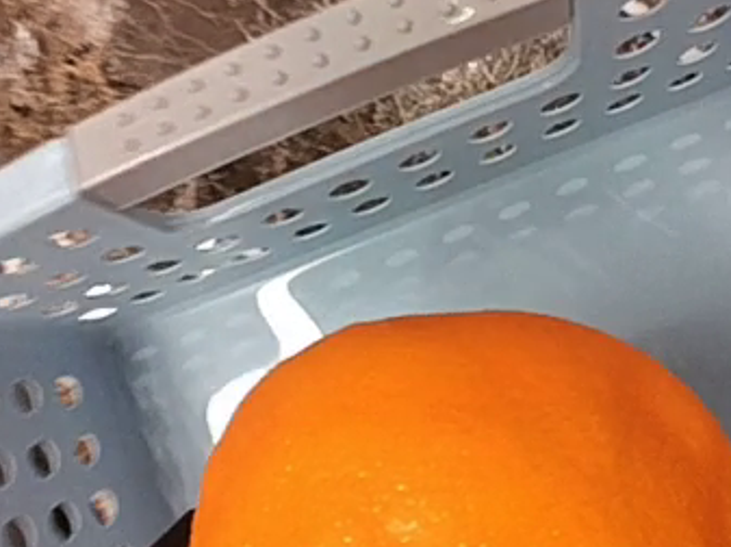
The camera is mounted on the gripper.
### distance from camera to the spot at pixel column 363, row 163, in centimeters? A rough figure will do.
13 centimeters, roughly.

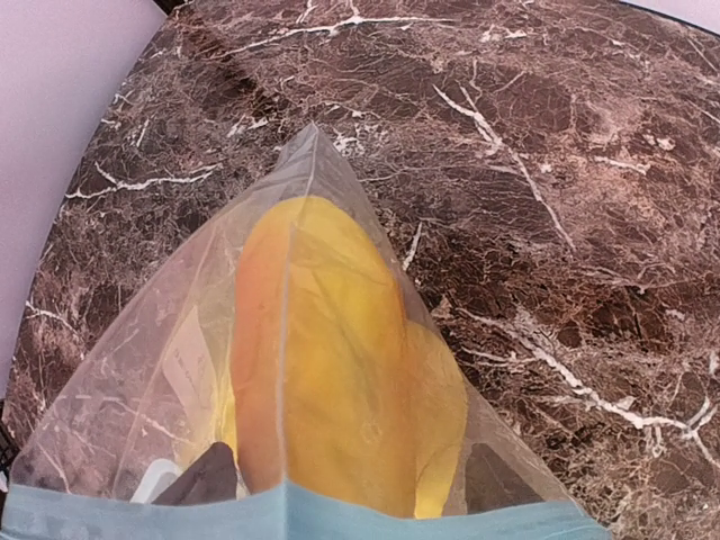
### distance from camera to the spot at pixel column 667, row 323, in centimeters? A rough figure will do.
19 centimeters, roughly.

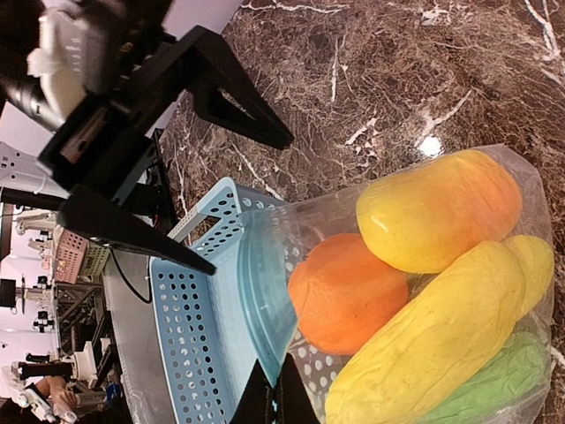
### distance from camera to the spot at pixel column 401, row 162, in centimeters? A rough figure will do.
24 centimeters, roughly.

